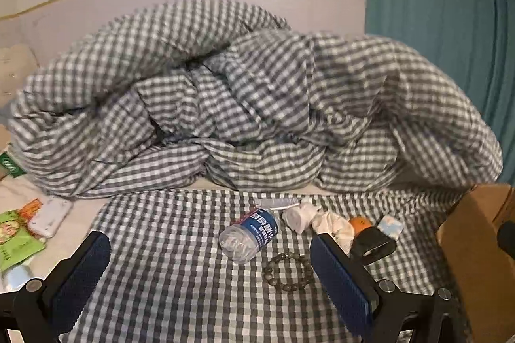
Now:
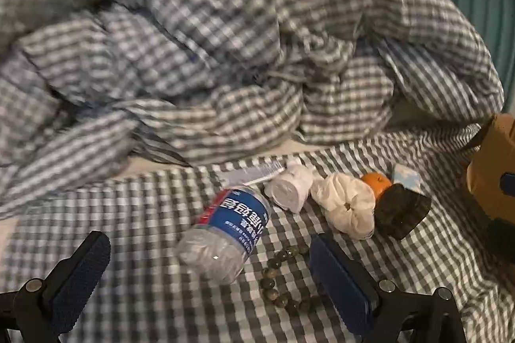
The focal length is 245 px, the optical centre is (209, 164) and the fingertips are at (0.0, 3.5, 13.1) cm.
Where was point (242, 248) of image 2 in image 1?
[256, 243]
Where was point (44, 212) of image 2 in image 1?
[131, 200]
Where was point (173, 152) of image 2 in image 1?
[228, 179]
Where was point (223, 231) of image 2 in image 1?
[248, 230]
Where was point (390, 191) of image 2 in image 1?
[368, 231]
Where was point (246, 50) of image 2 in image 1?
[285, 121]
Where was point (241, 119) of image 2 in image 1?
[277, 165]
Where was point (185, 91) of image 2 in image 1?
[243, 140]
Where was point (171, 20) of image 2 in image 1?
[240, 92]
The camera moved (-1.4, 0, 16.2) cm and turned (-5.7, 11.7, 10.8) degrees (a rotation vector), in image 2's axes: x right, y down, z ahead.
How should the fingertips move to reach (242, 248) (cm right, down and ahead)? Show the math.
In image 1: (256, 243)
Lens distortion: too large to triangulate
Depth ≈ 20.6 cm
Right of the camera ≈ 2.9 cm
Down from the camera ≈ 7.4 cm
Offset = (right, down, depth) - fingertips = (2.9, 7.4, 20.6) - (0.0, 3.5, 13.1) = (2.9, 3.9, 7.5) cm
Is that point where the fingertips would close? no
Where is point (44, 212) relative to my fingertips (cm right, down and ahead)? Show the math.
In image 1: (131, 200)
Lens distortion: too large to triangulate
Depth ≈ 27.2 cm
Right of the camera ≈ -22.3 cm
Down from the camera ≈ 6.5 cm
Offset = (right, down, depth) - fingertips = (-22.3, 6.5, 27.2) - (0.0, 3.5, 13.1) = (-22.3, 3.0, 14.1) cm
Is that point where the fingertips would close? no
